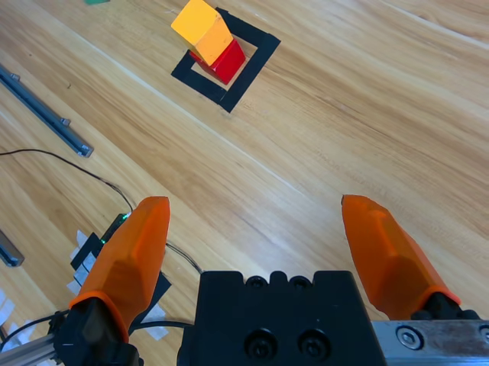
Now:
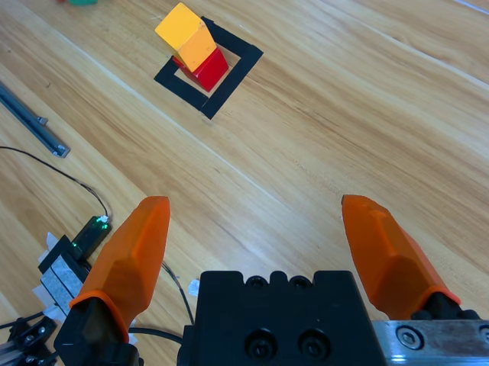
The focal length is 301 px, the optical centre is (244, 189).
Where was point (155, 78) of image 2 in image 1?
[172, 74]
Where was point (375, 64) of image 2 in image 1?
[399, 46]
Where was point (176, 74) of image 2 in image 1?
[193, 68]
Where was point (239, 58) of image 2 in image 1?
[256, 48]
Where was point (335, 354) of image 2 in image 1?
on the gripper
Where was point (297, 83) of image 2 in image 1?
[317, 71]
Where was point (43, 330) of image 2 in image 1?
hidden
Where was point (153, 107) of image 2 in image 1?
[172, 103]
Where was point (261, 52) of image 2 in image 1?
[278, 41]
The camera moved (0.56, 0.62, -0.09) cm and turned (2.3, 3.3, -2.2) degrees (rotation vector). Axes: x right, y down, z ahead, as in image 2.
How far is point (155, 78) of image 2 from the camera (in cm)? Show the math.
In image 1: (172, 74)
Lens distortion: small
Without the rotation = (172, 74) rotated by (-2.3, -3.3, 2.2) degrees = (159, 83)
Shift in y = 83 - 78 = 5 px, too small to triangulate
Estimated depth: about 38.5 cm
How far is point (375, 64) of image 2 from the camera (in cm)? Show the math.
In image 1: (399, 46)
Lens distortion: small
Without the rotation = (399, 46) rotated by (-2.3, -3.3, 2.2) degrees = (380, 70)
Shift in y = 70 - 64 = 6 px, too small to triangulate
Estimated depth: about 32.3 cm
